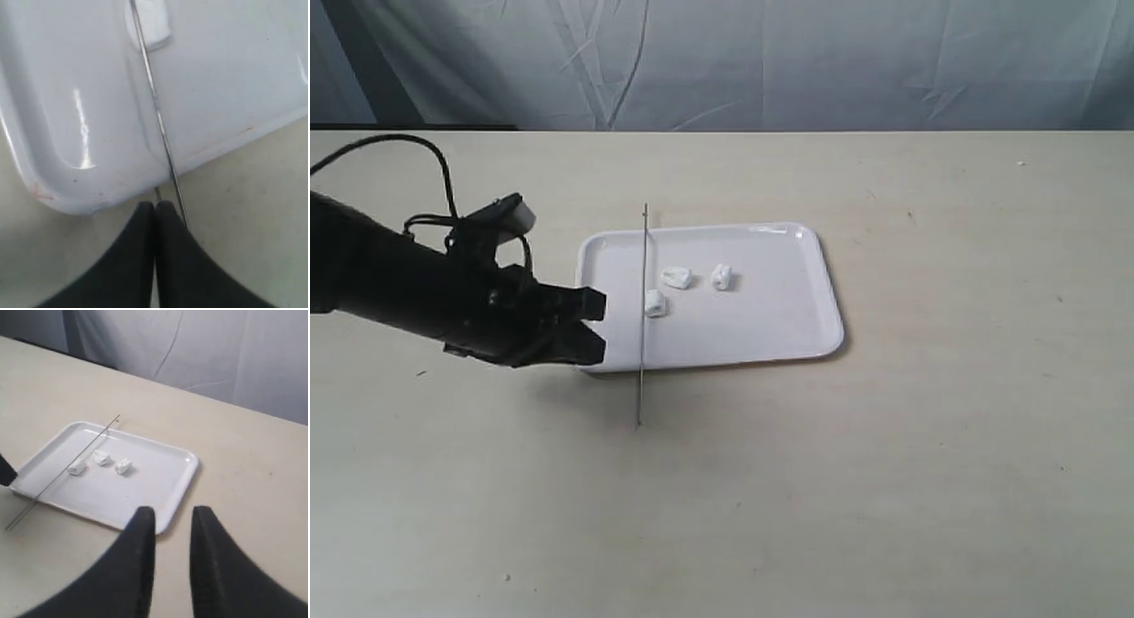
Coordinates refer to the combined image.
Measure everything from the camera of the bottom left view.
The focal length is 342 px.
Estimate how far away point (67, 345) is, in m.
1.126
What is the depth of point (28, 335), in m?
1.213
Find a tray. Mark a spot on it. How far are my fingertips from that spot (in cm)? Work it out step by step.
Where the fingertips would meet: pixel (174, 530), depth: about 12.0 cm
Tray: pixel (163, 475), depth: about 56.1 cm
Forward = object depth - fingertip depth = 56.1 - 12.0 = 44.1 cm
Right of the fingertips: about -1.9 cm
Down from the fingertips: about 2.8 cm
Total distance = sqrt(forward^2 + right^2 + down^2) = sqrt(44.1^2 + (-1.9)^2 + 2.8^2) = 44.2 cm
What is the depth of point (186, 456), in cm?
59.7
